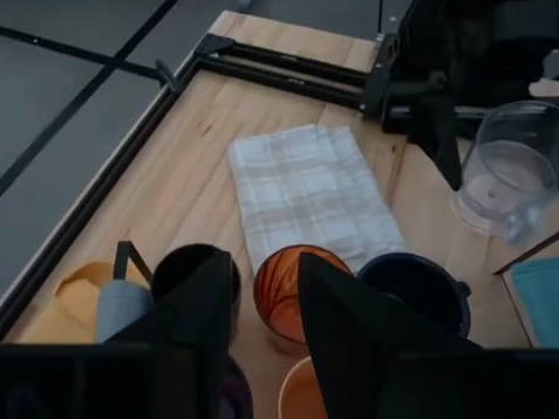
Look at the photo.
**Starting at the black cup @ column 176, row 268 and applying the offset to the faceted orange cup @ column 287, row 292 twice, on which side of the faceted orange cup @ column 287, row 292 do you land, right or left?**
right

**Which side of the image centre has room free of the black cup @ column 176, row 268, right or left?**
right

